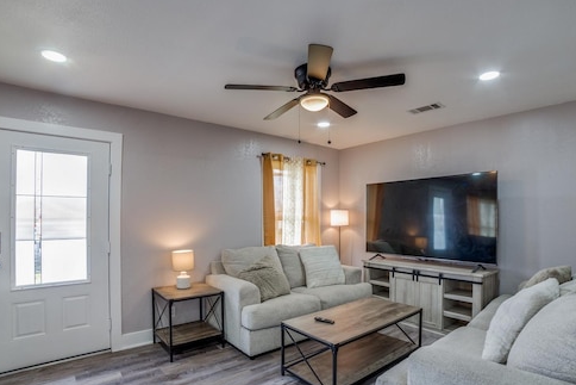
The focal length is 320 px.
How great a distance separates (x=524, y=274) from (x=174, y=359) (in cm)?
374

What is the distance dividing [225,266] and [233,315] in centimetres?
72

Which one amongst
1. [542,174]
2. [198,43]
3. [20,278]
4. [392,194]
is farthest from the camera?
[392,194]

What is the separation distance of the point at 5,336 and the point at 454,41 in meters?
4.18

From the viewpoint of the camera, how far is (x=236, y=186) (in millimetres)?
4133

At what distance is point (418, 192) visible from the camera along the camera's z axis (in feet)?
13.3

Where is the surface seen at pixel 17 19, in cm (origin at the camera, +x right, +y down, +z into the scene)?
(-157, -99, 195)

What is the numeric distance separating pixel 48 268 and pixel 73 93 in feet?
5.32

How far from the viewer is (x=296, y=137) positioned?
468 cm

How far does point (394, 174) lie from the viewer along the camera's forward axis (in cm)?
460

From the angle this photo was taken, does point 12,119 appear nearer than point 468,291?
Yes

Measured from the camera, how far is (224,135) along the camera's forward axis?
4.08 meters

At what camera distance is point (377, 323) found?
2521mm

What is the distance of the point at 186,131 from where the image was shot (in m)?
3.77

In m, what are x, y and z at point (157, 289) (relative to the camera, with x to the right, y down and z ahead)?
(-1.39, 1.04, 3.36)

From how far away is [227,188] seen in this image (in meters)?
4.06

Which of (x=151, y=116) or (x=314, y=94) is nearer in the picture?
(x=314, y=94)

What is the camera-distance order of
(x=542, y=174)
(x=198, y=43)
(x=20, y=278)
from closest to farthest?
(x=198, y=43) → (x=20, y=278) → (x=542, y=174)

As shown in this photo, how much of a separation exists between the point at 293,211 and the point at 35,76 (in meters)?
3.17

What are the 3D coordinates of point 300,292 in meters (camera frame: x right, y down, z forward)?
(0.15, 1.17, 3.62)

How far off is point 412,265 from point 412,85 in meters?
2.23

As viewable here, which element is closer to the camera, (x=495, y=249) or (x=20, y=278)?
(x=20, y=278)

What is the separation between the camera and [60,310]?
2911mm
